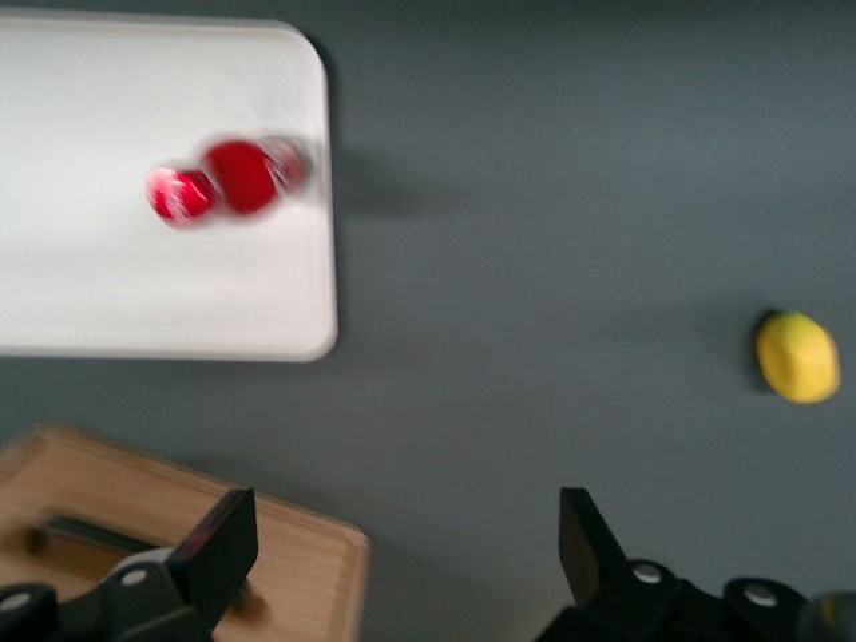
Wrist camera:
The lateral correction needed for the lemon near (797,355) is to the right.
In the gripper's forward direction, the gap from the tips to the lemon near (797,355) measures 283 mm.
